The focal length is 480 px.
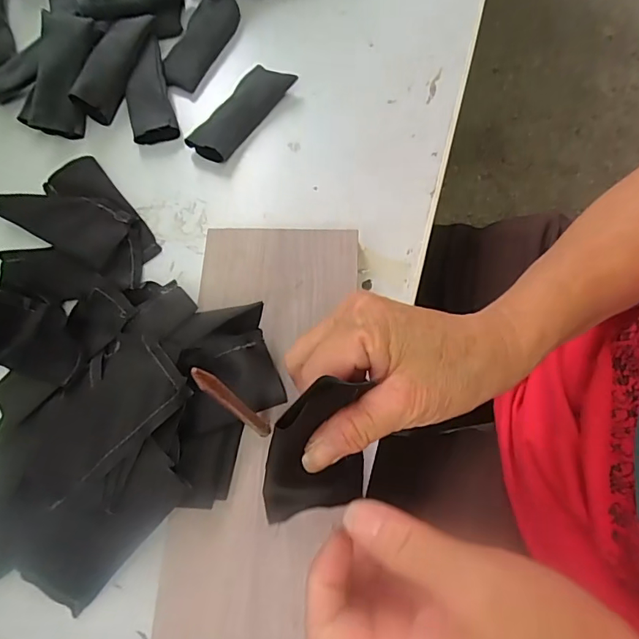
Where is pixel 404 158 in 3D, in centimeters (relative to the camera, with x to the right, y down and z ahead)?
(7.4, -14.0, 41.3)

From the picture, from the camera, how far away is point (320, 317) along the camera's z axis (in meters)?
0.35

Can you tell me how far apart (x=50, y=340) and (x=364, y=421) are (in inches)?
10.06

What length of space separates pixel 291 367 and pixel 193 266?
18.6cm

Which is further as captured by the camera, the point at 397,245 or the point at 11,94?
the point at 11,94

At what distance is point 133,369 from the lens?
31.4 cm

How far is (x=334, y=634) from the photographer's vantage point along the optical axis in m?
0.18

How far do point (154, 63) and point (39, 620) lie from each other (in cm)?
44.2

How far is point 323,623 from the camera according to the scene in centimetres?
18.2

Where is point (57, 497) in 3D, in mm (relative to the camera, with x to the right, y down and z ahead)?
(-159, 108, 293)

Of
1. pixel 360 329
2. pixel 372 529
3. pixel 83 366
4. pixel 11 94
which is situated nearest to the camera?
pixel 372 529

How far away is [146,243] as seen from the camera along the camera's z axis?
391 millimetres

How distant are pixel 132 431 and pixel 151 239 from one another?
165 mm

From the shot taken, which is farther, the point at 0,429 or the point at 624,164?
the point at 624,164

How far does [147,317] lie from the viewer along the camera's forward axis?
0.34 m

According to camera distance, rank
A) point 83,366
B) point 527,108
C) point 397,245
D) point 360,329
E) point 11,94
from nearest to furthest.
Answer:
point 360,329, point 83,366, point 397,245, point 11,94, point 527,108

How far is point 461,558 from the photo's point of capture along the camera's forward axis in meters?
0.17

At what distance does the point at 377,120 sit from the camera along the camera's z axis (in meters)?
0.42

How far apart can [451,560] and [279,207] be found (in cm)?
29.6

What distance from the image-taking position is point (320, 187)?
1.328 ft

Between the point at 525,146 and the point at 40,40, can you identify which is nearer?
the point at 40,40

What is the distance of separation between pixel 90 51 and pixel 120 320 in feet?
0.87

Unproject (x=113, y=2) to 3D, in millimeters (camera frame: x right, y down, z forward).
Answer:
(-188, -289, 434)
